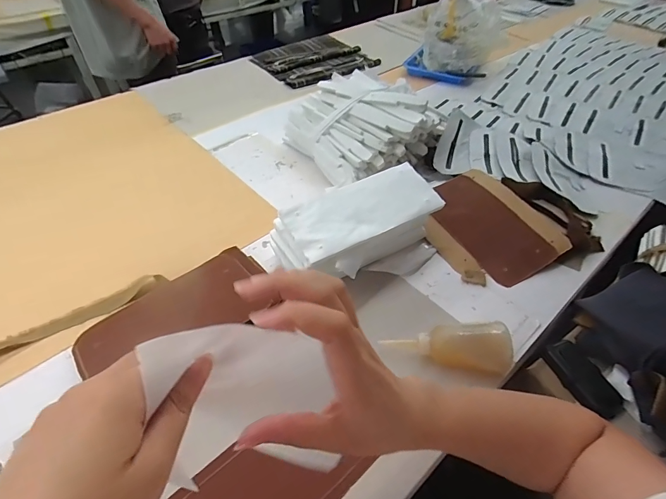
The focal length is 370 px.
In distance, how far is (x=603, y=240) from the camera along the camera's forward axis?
68.9 centimetres

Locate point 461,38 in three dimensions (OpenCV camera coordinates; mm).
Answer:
(383, -630, 1103)

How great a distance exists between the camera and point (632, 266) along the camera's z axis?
57.7cm

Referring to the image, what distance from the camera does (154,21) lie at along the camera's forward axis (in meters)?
1.259

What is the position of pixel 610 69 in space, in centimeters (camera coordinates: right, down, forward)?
(90.8, -59.0, 121.0)

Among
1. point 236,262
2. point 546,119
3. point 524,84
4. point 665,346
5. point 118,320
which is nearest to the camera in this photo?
point 665,346

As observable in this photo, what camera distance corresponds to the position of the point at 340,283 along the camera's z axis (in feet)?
0.767

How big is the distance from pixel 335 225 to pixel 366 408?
1.247 ft

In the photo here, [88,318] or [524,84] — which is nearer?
[88,318]

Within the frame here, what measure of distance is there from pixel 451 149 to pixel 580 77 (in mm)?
674

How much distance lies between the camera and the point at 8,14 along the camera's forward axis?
4.950 feet

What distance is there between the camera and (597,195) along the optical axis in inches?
30.61

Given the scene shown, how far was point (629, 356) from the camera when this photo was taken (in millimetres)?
502

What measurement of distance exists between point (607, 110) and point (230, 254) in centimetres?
104.5

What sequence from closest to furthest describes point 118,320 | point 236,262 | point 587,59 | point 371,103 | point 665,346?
1. point 665,346
2. point 118,320
3. point 236,262
4. point 371,103
5. point 587,59

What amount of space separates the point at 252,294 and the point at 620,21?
6.750 ft

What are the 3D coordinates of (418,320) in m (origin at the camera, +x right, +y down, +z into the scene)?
(0.125, 0.104, 0.541)

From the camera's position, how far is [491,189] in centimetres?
72.3

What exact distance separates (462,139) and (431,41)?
534 millimetres

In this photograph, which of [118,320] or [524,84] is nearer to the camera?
[118,320]

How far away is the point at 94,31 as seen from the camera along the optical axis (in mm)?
1251

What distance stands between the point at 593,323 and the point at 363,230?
37.0cm

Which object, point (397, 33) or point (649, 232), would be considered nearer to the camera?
point (649, 232)
